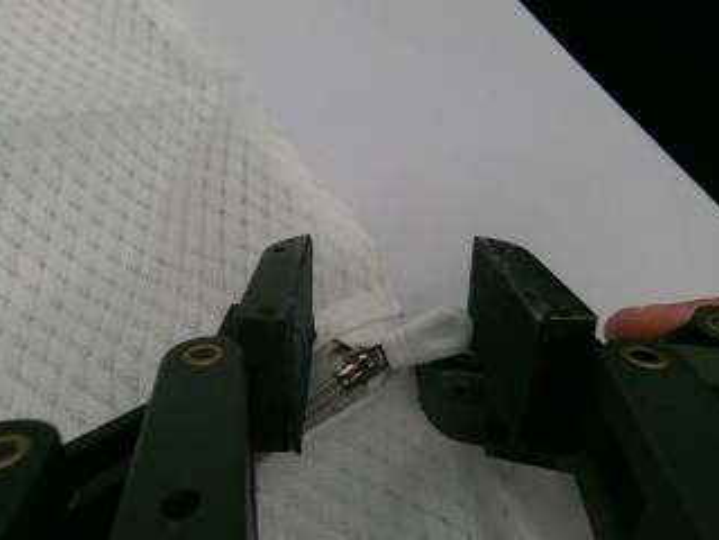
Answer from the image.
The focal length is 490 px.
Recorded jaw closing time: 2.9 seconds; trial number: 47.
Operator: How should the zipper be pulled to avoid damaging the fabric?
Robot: Grip the pull tab and slide gently along the teeth.
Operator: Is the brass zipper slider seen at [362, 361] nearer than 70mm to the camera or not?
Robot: no
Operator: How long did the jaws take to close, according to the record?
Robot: The recorded jaw closing time was 2.9 seconds.
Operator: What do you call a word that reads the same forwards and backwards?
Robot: A word that reads the same in both directions is called a palindrome.
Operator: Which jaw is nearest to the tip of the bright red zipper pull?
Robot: The right one, but the pull is white.
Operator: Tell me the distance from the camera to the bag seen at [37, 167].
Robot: about 143mm
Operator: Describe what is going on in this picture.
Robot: Two dark gripper jaws are open around a zipper pull at the edge of a piece of textured fabric. The fabric lies on a plain, pale surface, with a black area in the top right corner. A fingertip shows at the right side.
